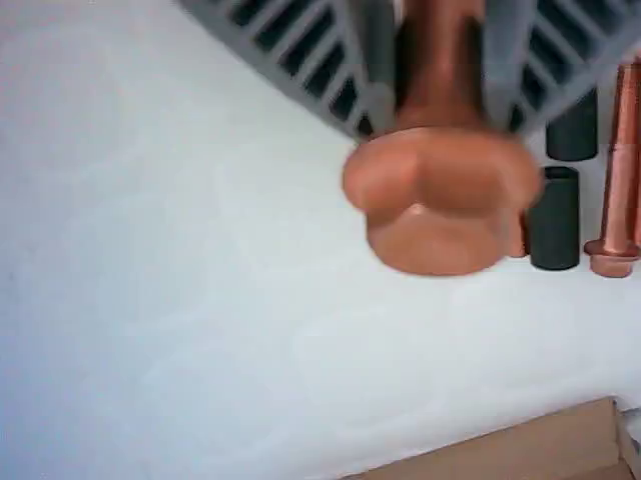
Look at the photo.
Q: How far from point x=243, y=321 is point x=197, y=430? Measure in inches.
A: 3.0 in
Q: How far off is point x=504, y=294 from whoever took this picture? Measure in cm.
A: 34.8 cm
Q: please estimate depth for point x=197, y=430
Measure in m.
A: 0.296 m
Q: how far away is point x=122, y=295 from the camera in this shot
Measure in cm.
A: 32.3 cm
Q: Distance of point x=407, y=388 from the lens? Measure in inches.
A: 12.5 in
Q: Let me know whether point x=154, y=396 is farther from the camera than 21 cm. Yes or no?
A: yes
